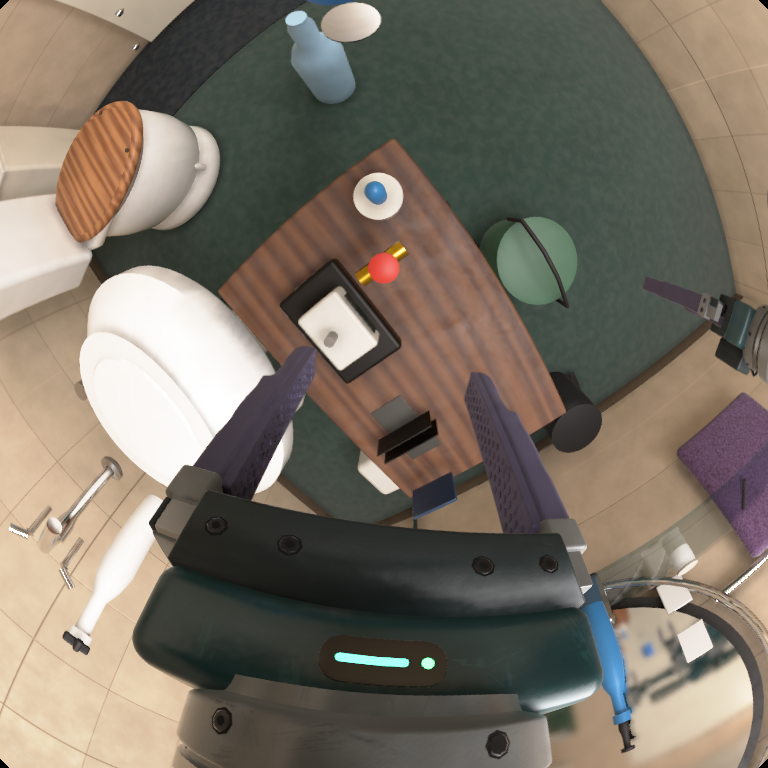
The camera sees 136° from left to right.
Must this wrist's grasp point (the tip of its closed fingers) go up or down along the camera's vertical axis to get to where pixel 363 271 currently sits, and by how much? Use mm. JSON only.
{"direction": "up", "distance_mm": 136}

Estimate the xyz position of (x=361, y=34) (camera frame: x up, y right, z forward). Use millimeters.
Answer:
(430, -28, 229)

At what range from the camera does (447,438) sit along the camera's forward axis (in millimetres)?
630

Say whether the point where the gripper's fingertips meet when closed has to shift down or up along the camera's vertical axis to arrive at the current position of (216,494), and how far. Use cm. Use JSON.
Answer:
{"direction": "down", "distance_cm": 2.9}

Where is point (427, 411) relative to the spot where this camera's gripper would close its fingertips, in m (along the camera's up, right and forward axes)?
(-0.057, 0.077, 0.429)

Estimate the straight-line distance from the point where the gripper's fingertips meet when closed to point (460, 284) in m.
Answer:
0.378

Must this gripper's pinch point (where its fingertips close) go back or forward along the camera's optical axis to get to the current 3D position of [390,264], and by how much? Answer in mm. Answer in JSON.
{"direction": "forward", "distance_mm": 120}

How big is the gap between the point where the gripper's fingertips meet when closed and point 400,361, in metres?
0.394

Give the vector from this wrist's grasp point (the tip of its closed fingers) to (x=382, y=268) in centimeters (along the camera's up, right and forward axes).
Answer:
(10.1, -0.6, 11.7)

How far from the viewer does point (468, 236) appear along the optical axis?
456mm

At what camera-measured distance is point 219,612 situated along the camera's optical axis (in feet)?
0.122

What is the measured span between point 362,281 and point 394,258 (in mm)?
110

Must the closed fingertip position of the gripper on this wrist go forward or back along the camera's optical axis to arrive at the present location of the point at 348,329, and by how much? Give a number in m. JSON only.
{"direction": "forward", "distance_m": 0.281}

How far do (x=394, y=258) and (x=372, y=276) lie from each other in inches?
1.07

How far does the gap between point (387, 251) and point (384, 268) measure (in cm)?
10.7

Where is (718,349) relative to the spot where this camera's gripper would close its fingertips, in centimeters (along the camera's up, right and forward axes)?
(2.9, 32.5, 2.7)

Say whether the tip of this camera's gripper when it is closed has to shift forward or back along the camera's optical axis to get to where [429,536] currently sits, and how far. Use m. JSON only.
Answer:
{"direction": "back", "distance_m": 0.109}

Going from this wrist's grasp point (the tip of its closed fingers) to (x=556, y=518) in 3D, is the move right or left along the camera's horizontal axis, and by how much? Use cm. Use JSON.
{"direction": "right", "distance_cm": 4.5}

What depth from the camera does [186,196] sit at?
3.418 ft

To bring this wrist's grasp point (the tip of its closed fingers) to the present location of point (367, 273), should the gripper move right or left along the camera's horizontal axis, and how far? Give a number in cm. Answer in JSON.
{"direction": "left", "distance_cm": 2.5}
